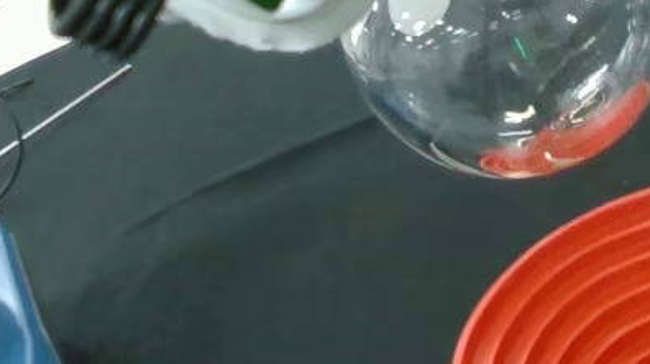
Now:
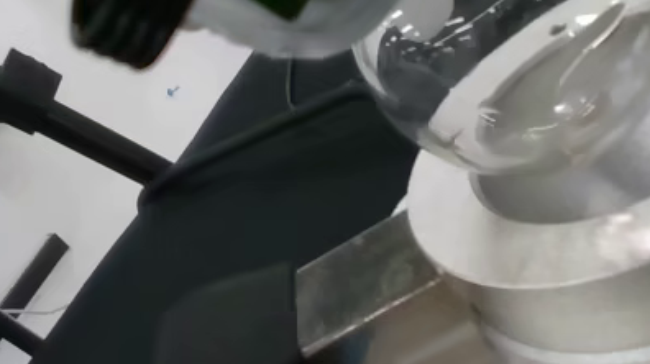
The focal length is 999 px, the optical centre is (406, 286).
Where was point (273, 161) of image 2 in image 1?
out of view
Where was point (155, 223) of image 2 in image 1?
out of view
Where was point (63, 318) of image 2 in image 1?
out of view
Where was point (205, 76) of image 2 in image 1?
out of view
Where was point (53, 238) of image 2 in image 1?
out of view
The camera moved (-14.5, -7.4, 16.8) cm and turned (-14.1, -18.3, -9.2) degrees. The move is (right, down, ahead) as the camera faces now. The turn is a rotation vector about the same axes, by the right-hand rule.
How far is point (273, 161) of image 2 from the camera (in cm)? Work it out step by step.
In image 1: out of view, so can't triangulate
Estimated depth ≈ 49.5 cm
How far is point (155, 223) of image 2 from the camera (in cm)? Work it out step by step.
In image 1: out of view, so can't triangulate
Estimated depth ≈ 51.7 cm
